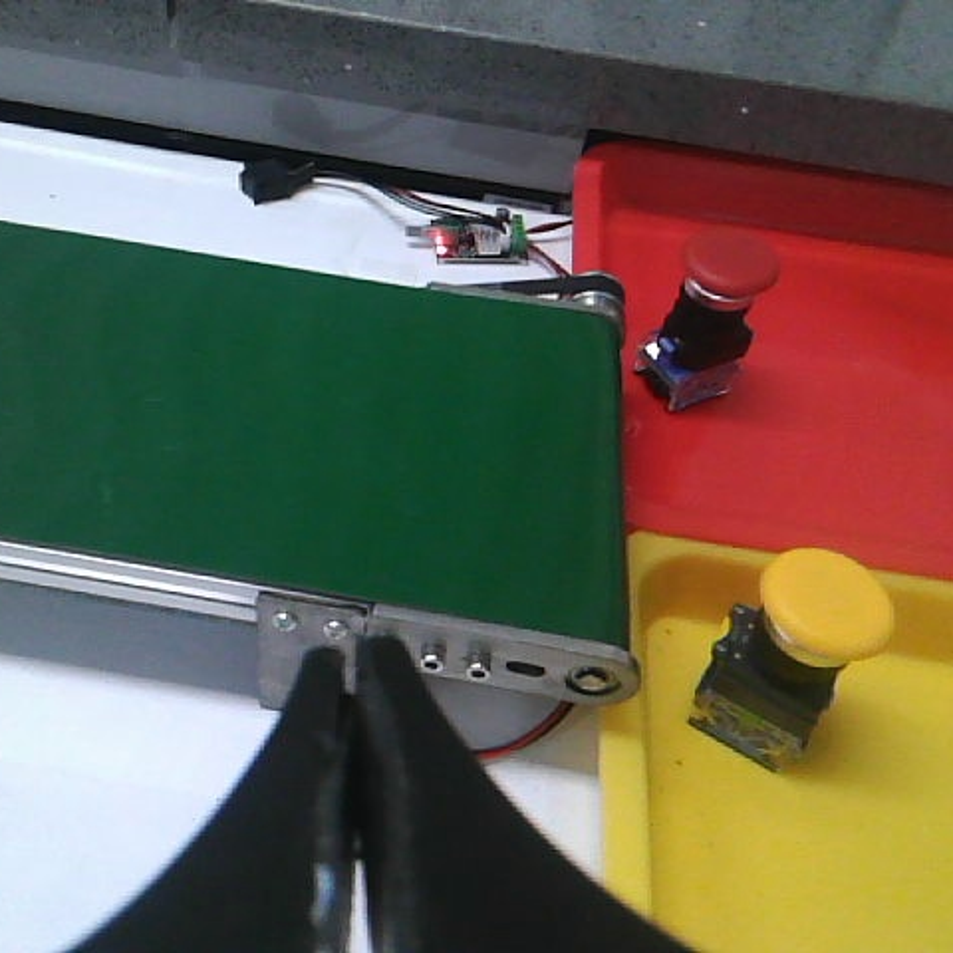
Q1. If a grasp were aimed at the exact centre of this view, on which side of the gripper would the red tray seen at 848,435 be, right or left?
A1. right

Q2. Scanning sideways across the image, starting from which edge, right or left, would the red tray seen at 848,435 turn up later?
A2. left

